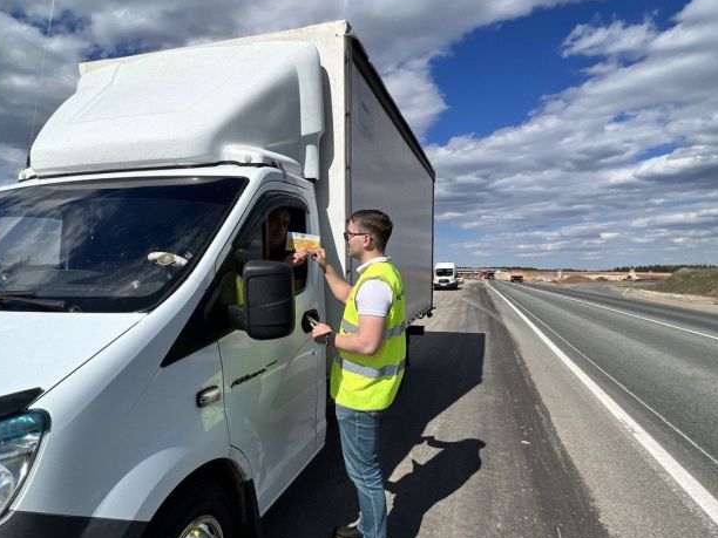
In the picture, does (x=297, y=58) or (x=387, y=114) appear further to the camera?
(x=387, y=114)

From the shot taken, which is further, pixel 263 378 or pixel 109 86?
pixel 109 86

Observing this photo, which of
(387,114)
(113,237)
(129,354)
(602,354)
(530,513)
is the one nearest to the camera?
(129,354)

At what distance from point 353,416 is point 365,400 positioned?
0.12 m

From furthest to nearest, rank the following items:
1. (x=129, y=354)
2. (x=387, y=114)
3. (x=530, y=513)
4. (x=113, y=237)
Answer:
(x=387, y=114) → (x=530, y=513) → (x=113, y=237) → (x=129, y=354)

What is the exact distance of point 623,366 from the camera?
8959mm

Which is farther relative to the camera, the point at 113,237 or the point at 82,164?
the point at 82,164

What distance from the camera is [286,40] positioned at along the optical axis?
3928mm

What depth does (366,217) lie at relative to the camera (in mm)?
2810

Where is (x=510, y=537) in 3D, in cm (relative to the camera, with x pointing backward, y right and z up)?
(-319, 99, -175)

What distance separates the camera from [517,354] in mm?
10116

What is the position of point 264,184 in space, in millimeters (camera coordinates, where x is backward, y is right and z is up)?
(-2720, -519, 463)

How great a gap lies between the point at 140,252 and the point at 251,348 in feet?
2.27

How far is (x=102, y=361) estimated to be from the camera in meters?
1.64

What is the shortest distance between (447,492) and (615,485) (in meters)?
1.37

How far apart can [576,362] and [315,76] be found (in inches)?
306

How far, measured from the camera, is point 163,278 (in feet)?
6.93

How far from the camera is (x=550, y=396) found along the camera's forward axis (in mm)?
6730

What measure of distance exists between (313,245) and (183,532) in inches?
64.0

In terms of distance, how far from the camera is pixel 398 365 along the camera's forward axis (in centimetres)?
275

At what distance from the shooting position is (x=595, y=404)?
6324 millimetres

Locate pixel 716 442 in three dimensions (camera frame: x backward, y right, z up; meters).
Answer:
(-4.98, 3.60, -1.75)

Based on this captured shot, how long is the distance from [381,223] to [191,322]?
1.24 metres
